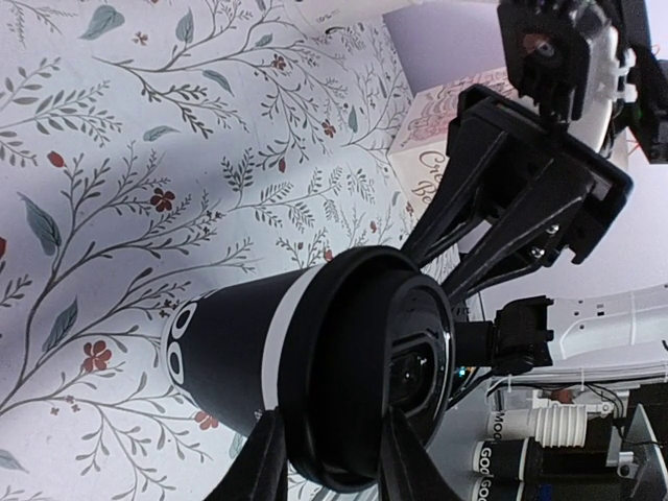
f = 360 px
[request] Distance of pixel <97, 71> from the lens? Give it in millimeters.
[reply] 146 millimetres
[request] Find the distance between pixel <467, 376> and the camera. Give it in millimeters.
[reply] 428 millimetres
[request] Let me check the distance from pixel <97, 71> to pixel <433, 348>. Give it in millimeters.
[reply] 210 millimetres
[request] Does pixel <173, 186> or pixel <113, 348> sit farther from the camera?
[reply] pixel <173, 186>
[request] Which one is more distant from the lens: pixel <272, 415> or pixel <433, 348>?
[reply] pixel <433, 348>
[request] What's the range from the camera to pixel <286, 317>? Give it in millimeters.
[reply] 100 millimetres
